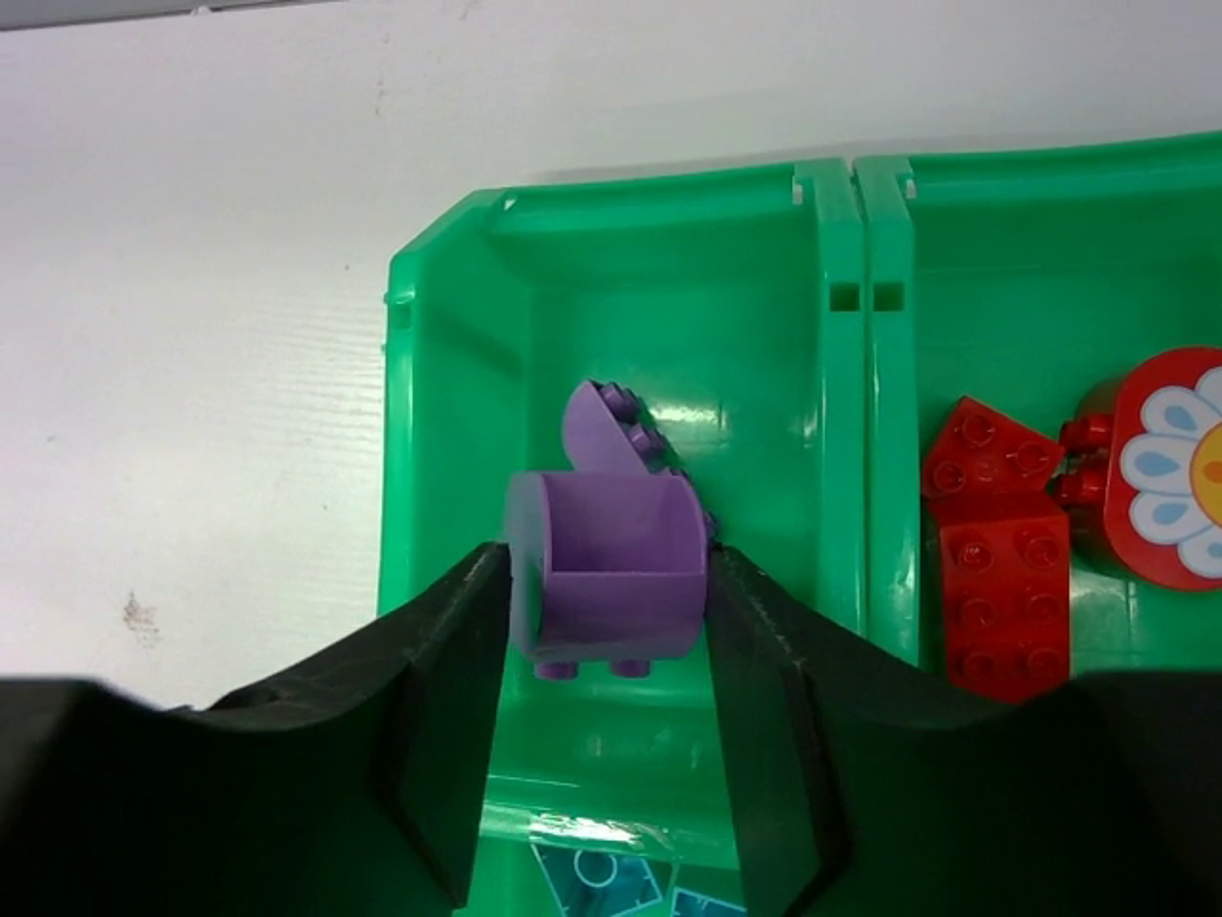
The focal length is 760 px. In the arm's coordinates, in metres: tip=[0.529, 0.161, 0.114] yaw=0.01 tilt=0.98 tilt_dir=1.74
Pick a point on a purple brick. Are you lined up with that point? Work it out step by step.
Purple brick: at (608, 568)
Going straight down, the gripper lands at: (604, 560)
Gap right in the picture ≈ 0.001 m
Gap up in the picture ≈ -0.002 m
Picture right, in the arm's axes = (cos(yaw), sin(yaw)) = (cos(0.01), sin(0.01)) = (1.000, 0.010)
Picture up, in the arm's axes = (-sin(yaw), cos(yaw)) = (-0.010, 1.000)
Move = gap right × picture right + gap up × picture up = 0.001 × (1.000, 0.010) + (-0.002) × (-0.010, 1.000) = (0.001, -0.002) m
New position = tip + move = (0.529, 0.161) + (0.001, -0.002) = (0.530, 0.159) m
Distance to move = √(0.001² + (-0.002)²) = 0.002 m
Lined up (within 0.02 m)? 0.002 < 0.02, so yes
